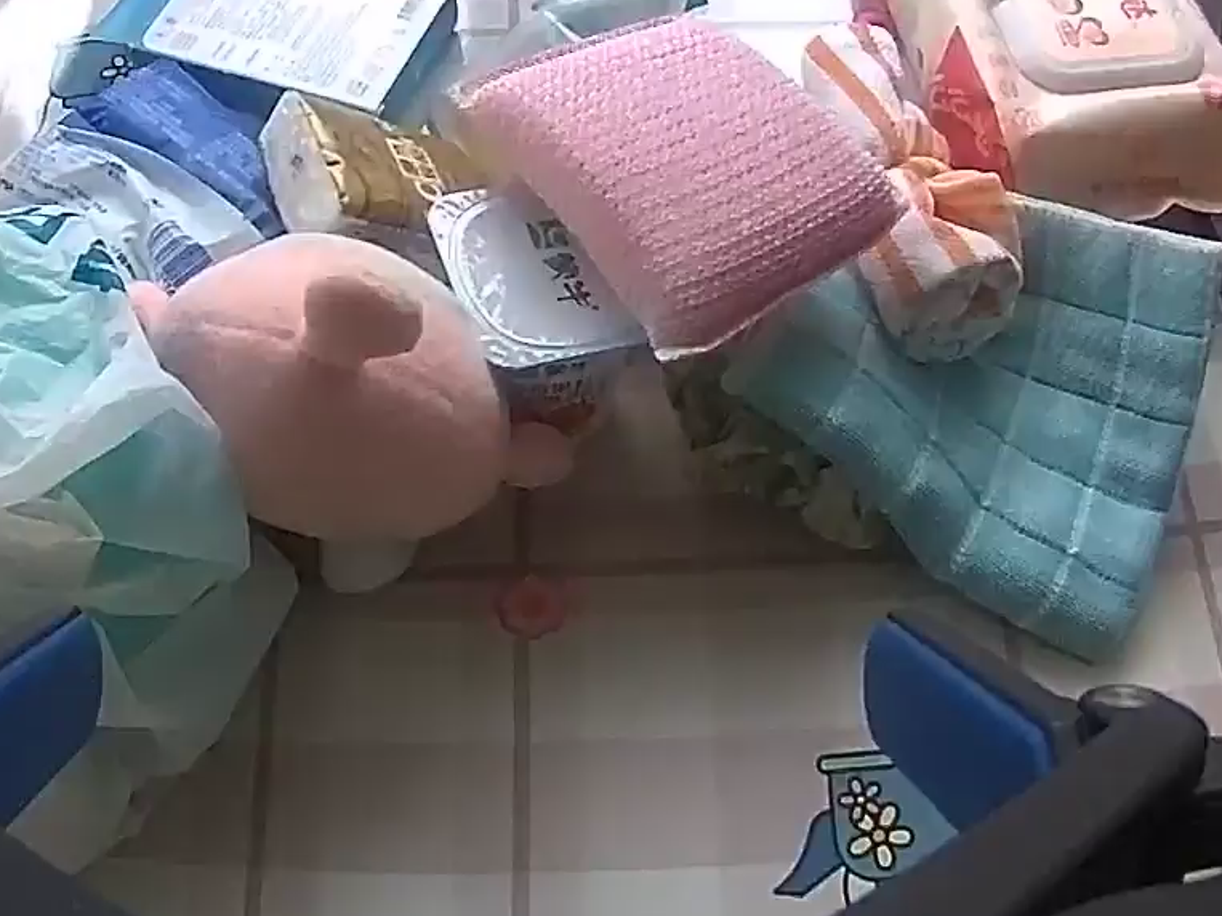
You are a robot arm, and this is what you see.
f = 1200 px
Suppose a fan blew on the pink plush toy from the side that faces the centre of the picture. Which way would it get pushed, right or left? -> Left.
Suppose someone pokes the pink plush toy so it slides left in the picture; does it go away from the centre or toward the centre of the frame? -> Away from the centre.
